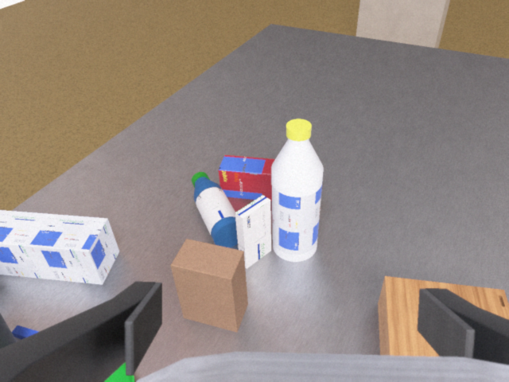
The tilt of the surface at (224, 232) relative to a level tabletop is 90 deg.
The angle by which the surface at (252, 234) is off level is 90 deg.
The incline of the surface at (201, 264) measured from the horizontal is 0 deg.
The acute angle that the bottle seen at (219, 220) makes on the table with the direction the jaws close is 66 deg.
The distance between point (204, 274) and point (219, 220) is 6.1 inches.
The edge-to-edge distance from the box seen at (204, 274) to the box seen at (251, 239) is 2.2 inches.
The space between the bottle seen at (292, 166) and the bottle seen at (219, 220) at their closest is 1.6 inches.
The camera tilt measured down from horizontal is 40 deg.
